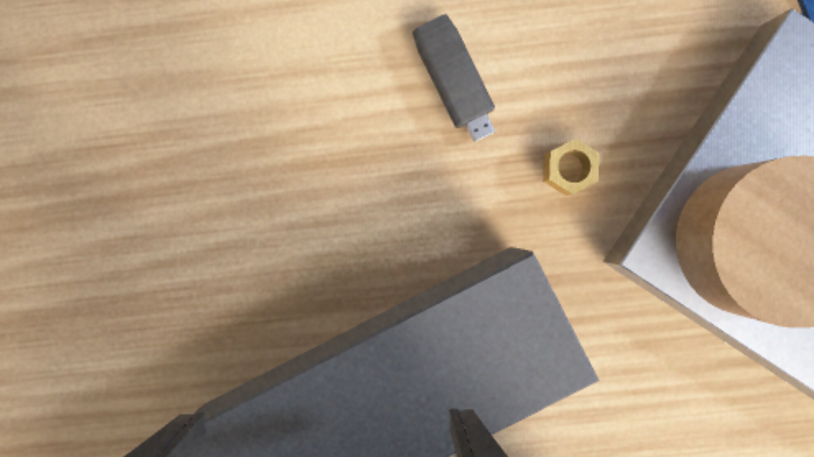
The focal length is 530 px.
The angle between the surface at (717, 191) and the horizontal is 90 degrees.
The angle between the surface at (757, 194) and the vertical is 90 degrees.
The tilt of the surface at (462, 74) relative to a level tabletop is 1 degree.
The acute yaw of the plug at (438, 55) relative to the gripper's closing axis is 64 degrees.
